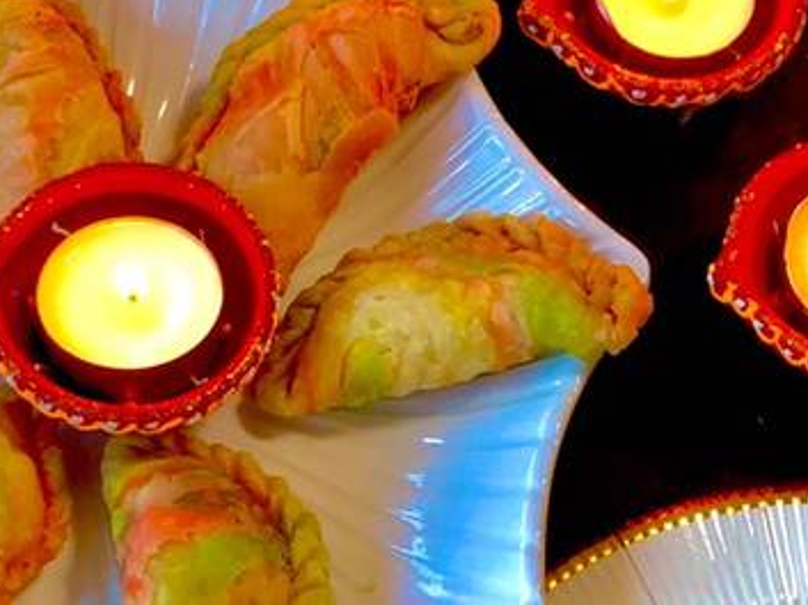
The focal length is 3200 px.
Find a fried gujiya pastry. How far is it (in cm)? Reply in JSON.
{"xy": [449, 312], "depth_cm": 65.4}
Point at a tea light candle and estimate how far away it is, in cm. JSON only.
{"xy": [129, 294], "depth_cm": 64.8}
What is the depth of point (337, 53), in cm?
68.3
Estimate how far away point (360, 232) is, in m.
0.697
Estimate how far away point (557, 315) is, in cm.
65.6
